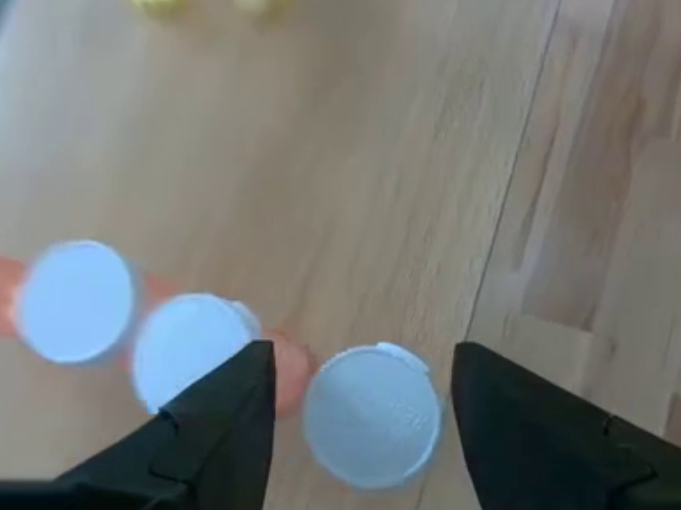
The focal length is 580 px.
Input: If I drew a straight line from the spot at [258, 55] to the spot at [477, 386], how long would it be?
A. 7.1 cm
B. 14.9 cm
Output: B.
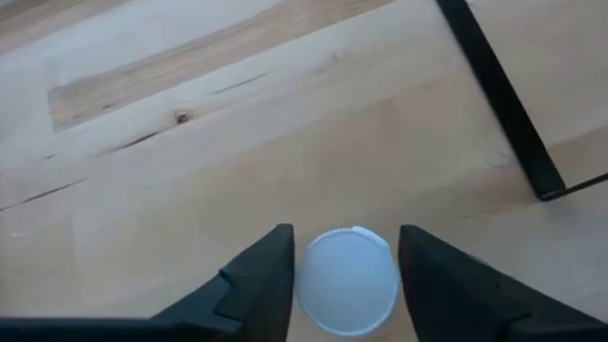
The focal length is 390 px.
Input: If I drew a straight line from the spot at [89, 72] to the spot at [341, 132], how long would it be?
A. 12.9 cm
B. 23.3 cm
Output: A.
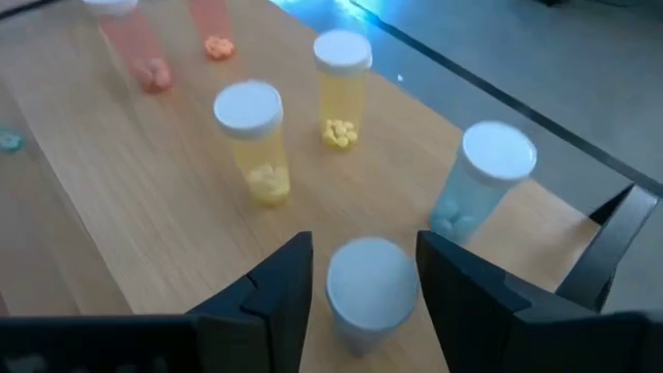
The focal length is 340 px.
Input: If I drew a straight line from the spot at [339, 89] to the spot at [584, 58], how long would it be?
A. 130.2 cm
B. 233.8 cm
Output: B.
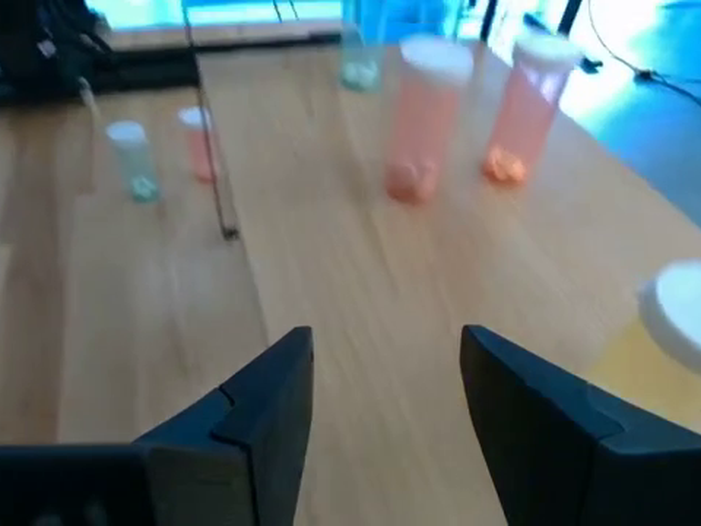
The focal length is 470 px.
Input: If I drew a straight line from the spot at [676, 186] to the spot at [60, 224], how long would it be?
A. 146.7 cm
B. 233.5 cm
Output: B.
